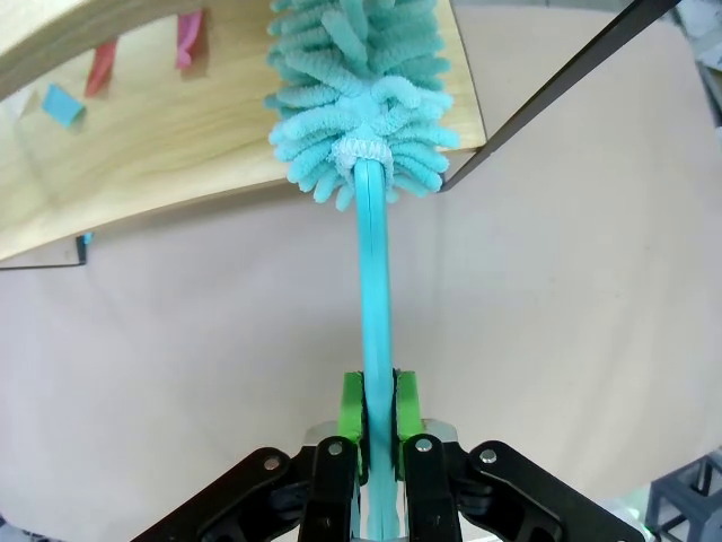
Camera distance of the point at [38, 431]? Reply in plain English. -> Somewhere near 39.9 centimetres.
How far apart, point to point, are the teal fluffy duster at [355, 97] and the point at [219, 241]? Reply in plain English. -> Close to 29.8 centimetres.
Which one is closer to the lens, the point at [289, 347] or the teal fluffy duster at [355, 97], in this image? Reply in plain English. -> The teal fluffy duster at [355, 97] is closest.
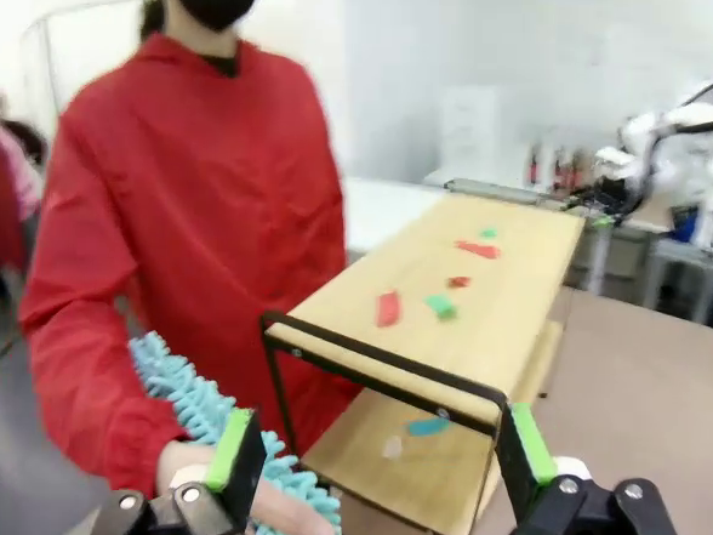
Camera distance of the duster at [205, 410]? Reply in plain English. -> Somewhere near 31.1 centimetres.
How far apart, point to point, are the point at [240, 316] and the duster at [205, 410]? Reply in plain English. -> Close to 26.4 centimetres.
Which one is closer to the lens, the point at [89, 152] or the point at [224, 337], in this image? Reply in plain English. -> The point at [89, 152] is closest.
